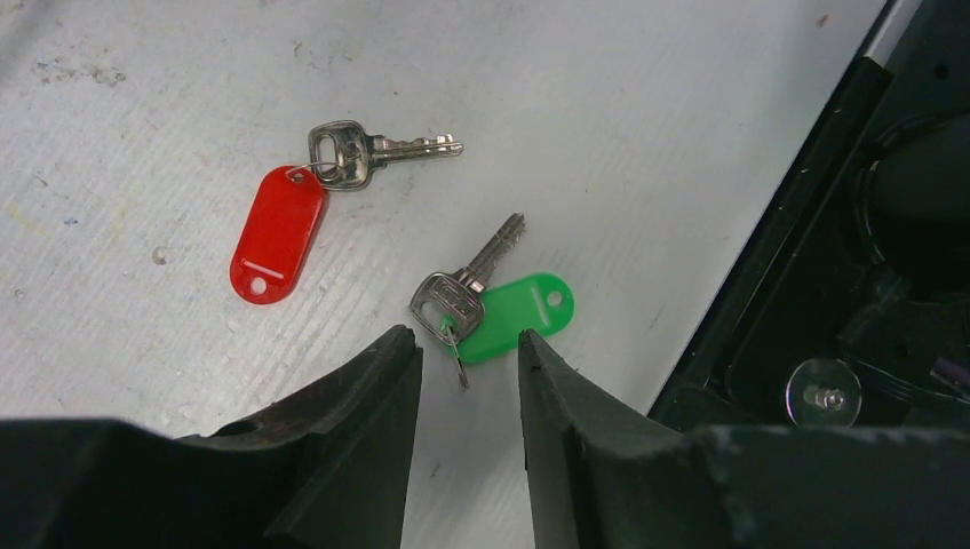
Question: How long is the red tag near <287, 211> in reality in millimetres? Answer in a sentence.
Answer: Lengthwise, the red tag near <287, 211> comes in at around 49 mm.

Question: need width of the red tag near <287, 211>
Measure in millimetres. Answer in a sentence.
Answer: Side to side, the width of the red tag near <287, 211> is about 23 mm.

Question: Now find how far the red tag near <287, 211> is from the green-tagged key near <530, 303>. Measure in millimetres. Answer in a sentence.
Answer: The direct distance between the green-tagged key near <530, 303> and the red tag near <287, 211> works out to 89 mm.

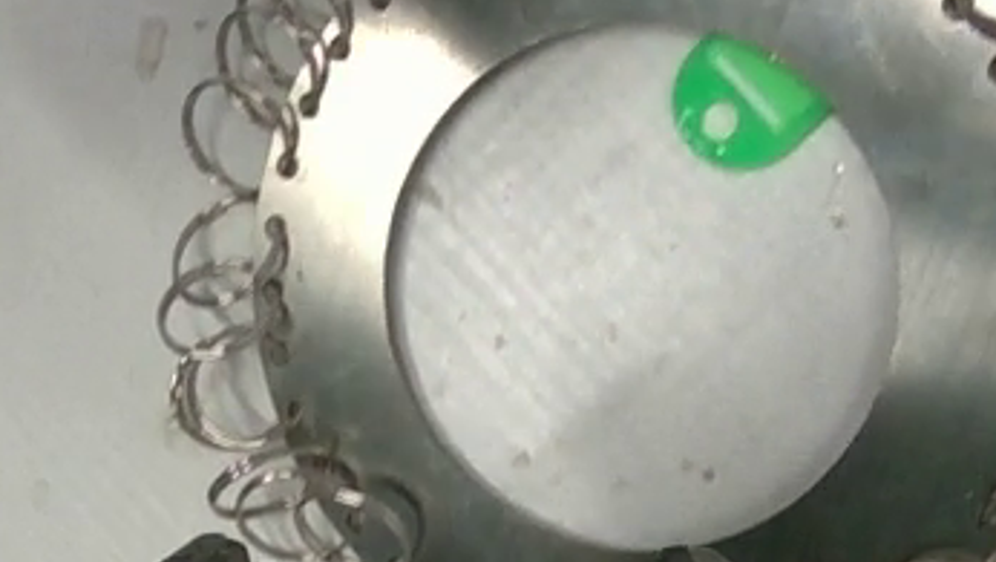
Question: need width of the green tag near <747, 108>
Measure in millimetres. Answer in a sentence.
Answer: Side to side, the width of the green tag near <747, 108> is about 22 mm.

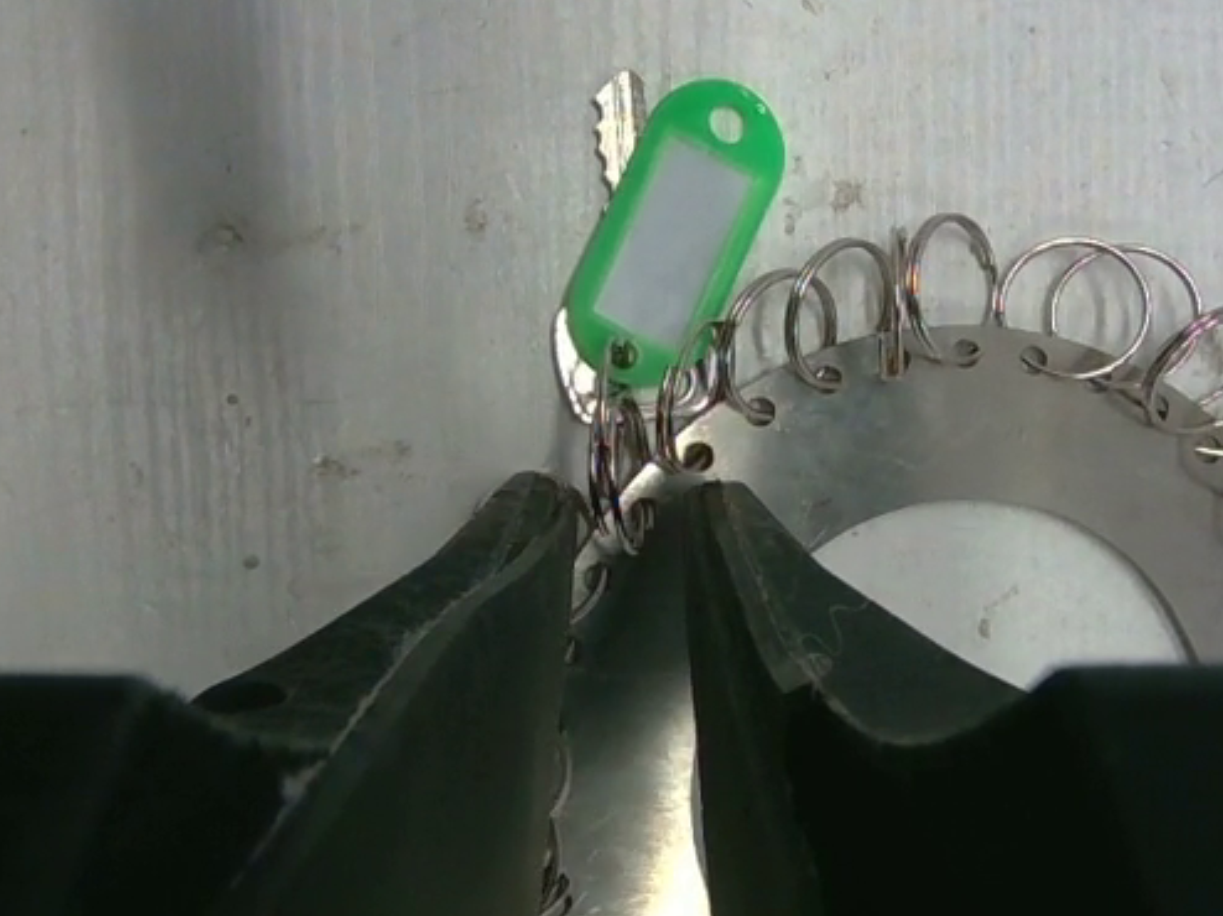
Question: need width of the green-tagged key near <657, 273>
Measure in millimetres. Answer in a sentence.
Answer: Side to side, the width of the green-tagged key near <657, 273> is about 21 mm.

